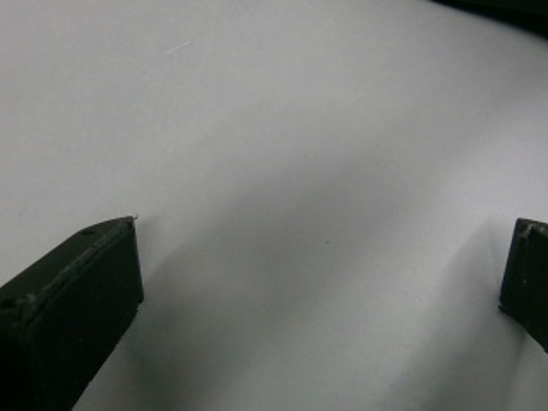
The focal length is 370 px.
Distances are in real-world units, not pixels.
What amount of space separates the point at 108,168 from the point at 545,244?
0.120 metres

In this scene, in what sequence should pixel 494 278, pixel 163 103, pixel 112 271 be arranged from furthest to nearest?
pixel 163 103 → pixel 494 278 → pixel 112 271

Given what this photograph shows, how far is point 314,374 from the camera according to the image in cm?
9.4

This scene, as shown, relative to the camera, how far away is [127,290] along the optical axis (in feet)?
0.269

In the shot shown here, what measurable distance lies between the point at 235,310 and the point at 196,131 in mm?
61

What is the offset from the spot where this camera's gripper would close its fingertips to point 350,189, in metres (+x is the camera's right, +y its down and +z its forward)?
(0.010, -0.013, 0.002)

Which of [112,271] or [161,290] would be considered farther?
[161,290]

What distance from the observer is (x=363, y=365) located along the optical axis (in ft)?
0.309

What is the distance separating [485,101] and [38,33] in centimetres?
17.1

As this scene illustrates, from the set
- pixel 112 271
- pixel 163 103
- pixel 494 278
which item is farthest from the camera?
pixel 163 103

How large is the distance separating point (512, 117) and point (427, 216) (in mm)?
51

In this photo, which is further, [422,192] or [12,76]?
[12,76]

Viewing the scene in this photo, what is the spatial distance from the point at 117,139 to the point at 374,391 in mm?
109

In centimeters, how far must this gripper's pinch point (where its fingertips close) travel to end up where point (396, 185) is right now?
2.8

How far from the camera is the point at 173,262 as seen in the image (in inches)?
4.25

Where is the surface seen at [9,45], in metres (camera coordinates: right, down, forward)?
(-0.103, -0.062, 0.147)

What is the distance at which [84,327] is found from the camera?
6.6 cm

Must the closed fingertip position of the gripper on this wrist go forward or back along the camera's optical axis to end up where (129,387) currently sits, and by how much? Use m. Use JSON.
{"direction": "back", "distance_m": 0.019}

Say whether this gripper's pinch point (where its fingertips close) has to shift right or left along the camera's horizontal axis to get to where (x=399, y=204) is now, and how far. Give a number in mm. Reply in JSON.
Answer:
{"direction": "right", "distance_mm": 25}

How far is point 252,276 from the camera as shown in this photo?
10.5cm

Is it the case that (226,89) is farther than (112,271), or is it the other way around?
(226,89)

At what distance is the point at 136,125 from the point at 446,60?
0.374 feet

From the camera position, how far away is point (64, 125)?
0.426ft

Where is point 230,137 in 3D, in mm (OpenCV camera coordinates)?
(-14, -23, 125)

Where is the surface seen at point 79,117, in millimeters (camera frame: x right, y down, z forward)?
(-67, -31, 131)

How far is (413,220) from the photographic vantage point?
0.110m

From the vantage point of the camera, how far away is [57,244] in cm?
11.0
